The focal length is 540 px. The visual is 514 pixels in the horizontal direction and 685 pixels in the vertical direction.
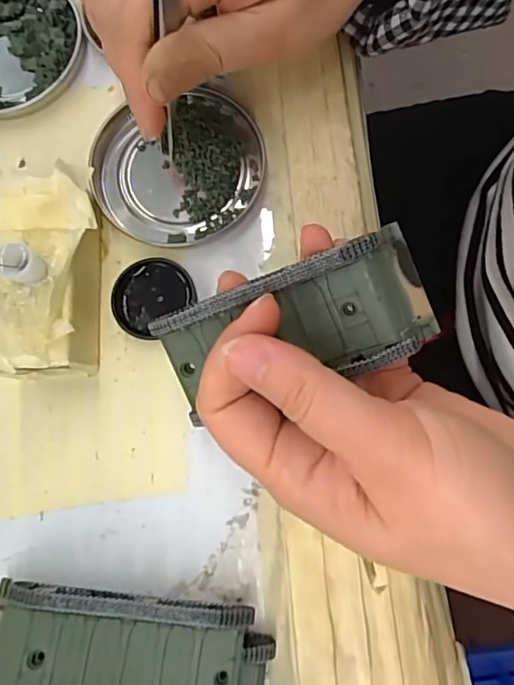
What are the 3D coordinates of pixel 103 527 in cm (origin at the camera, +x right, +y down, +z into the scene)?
(-6.2, 7.4, 24.0)

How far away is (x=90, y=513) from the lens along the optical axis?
24.1 centimetres

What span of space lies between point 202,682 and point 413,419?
0.128 metres

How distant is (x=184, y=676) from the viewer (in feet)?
0.692

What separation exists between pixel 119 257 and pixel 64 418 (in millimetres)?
74

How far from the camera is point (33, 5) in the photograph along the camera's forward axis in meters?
0.266

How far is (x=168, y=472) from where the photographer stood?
0.783ft

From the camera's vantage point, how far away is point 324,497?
0.554 feet

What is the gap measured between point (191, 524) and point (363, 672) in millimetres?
85

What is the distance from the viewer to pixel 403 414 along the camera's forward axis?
156mm

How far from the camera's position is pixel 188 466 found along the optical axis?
23.8cm

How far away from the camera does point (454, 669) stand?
225 millimetres

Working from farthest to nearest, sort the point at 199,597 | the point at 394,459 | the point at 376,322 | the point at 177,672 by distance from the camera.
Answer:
1. the point at 199,597
2. the point at 177,672
3. the point at 376,322
4. the point at 394,459

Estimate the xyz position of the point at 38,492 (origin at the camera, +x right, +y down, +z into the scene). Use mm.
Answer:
(-90, 60, 243)

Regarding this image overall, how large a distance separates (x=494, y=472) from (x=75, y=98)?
0.815ft

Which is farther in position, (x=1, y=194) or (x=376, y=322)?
(x=1, y=194)

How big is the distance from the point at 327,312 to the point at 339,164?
0.319ft

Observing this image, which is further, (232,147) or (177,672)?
(232,147)

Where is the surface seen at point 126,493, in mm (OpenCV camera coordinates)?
(-53, 61, 240)

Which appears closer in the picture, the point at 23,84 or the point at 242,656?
the point at 242,656

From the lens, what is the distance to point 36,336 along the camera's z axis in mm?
216

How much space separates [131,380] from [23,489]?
0.201 ft

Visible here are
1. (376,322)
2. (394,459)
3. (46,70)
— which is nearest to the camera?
(394,459)
